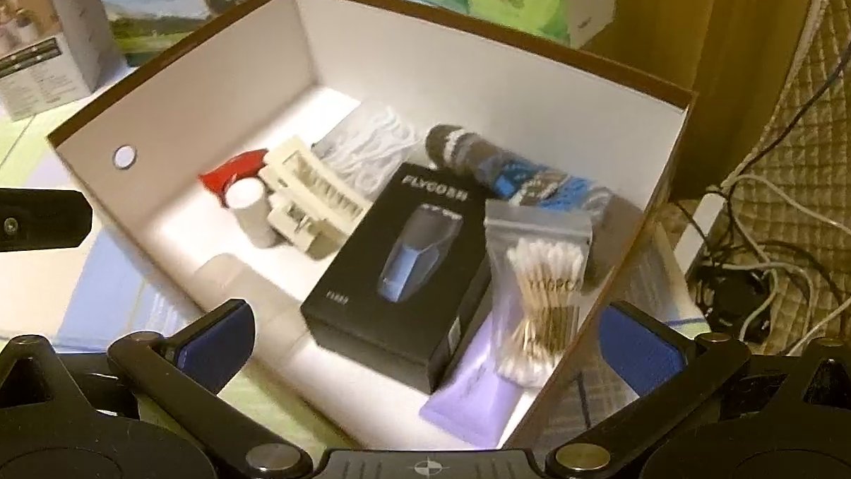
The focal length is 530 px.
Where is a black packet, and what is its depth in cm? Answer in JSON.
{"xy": [395, 302], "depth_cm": 27.9}
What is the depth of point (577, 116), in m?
0.333
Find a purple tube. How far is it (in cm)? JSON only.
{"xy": [473, 407], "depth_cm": 26.6}
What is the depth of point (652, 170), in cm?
31.8
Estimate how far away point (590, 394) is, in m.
0.278
